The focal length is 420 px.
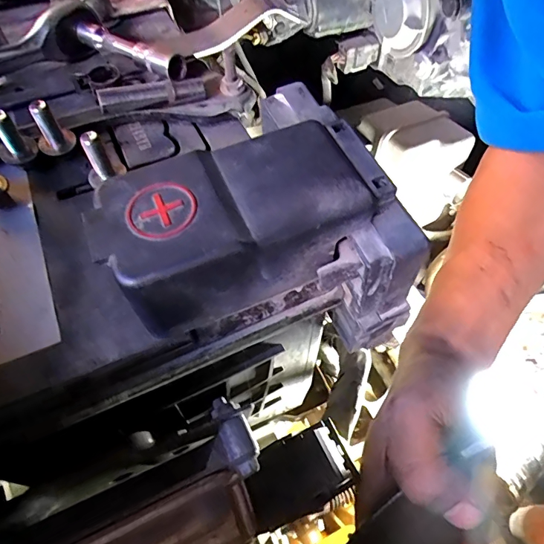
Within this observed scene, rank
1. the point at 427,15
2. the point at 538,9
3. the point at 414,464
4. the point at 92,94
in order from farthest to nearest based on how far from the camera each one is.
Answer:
the point at 427,15 → the point at 538,9 → the point at 92,94 → the point at 414,464

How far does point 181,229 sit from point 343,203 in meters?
0.051

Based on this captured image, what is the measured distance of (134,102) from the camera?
7.90 inches

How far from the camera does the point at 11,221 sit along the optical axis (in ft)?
0.573

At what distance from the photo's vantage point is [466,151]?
48.9cm

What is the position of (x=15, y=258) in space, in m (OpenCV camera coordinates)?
(-0.102, -0.005, 0.166)

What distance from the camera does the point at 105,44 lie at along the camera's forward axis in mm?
221

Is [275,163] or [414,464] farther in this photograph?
[414,464]

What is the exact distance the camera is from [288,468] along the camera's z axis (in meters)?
0.192

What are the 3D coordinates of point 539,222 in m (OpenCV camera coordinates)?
(0.188, -0.035, 0.292)

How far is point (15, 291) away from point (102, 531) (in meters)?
0.091

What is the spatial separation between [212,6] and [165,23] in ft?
0.458

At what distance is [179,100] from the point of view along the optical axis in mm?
208

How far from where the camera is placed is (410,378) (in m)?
0.216

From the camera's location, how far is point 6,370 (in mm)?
141

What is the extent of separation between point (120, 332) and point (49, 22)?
0.175m

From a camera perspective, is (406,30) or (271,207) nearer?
(271,207)

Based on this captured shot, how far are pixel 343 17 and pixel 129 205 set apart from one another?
0.391 metres

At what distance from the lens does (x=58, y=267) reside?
0.164m

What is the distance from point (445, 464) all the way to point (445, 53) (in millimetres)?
356

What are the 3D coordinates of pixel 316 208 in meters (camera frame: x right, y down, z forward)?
(0.014, -0.020, 0.129)

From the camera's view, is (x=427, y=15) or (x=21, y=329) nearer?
(x=21, y=329)

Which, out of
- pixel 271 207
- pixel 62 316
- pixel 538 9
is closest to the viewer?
pixel 271 207
